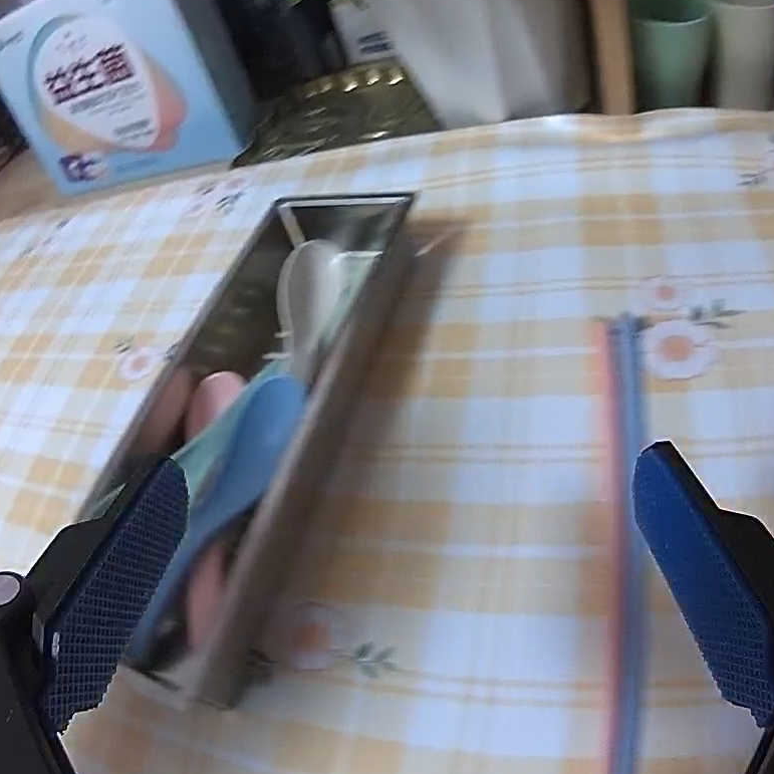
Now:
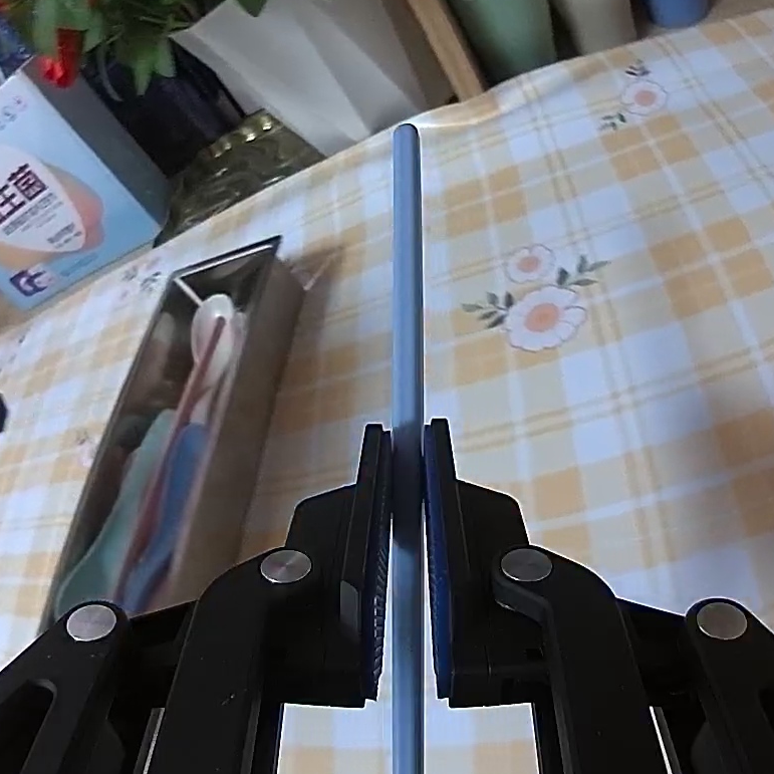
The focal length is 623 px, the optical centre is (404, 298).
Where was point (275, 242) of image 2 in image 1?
[406, 198]
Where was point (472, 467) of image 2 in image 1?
[597, 475]
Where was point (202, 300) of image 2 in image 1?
[304, 237]
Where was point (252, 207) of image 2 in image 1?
[363, 156]
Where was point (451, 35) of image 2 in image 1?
[622, 50]
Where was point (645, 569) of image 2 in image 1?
hidden
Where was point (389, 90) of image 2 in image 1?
[535, 82]
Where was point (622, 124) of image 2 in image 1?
[759, 186]
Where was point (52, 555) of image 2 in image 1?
[68, 465]
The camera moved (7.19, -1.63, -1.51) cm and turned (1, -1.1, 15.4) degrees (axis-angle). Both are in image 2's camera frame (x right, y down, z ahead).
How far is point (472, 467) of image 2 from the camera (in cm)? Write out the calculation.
Match in image 1: (597, 475)
Lens distortion: too large to triangulate
Depth ≈ 25.2 cm
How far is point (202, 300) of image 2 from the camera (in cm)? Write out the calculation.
Match in image 1: (304, 237)
Lens distortion: too large to triangulate
Depth ≈ 41.1 cm
